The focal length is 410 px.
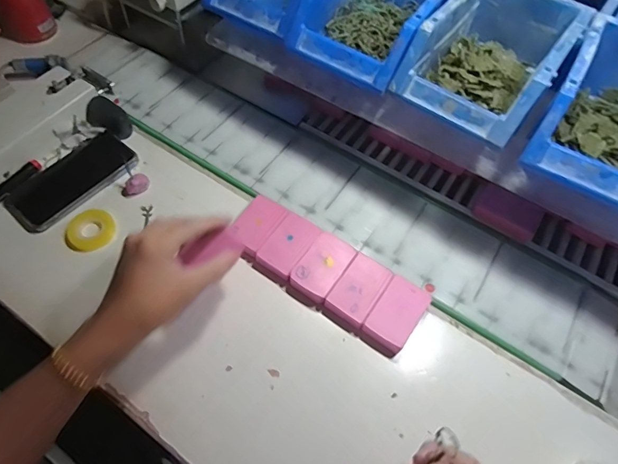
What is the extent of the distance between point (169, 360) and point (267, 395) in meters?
0.101

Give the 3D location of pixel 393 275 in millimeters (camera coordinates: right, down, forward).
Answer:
(90, 46, 439)

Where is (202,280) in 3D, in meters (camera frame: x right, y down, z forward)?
(-0.095, 0.043, 0.358)

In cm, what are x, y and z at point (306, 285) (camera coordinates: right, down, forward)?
(-0.3, 5.5, 42.6)

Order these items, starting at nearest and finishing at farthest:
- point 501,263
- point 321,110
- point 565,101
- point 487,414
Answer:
point 565,101
point 487,414
point 501,263
point 321,110

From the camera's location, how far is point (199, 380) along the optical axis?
38.7cm

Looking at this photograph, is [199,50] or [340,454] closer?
[340,454]

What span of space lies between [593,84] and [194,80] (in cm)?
49.7

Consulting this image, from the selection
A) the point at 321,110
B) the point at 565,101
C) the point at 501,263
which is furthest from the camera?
the point at 321,110

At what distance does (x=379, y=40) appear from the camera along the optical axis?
45.9cm

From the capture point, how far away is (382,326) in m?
0.413

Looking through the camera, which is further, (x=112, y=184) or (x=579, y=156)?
(x=112, y=184)

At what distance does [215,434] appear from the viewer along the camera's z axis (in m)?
0.368

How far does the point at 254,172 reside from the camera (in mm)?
510

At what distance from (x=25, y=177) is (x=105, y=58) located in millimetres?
235

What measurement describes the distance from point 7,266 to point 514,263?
56.5 cm

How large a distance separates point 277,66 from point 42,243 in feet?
1.101

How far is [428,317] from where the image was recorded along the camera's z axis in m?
0.439

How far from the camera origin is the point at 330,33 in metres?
0.471

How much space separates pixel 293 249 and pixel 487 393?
239 mm

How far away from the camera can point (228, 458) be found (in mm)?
359

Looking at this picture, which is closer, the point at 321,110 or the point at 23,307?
the point at 23,307

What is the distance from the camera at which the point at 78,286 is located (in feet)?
1.426
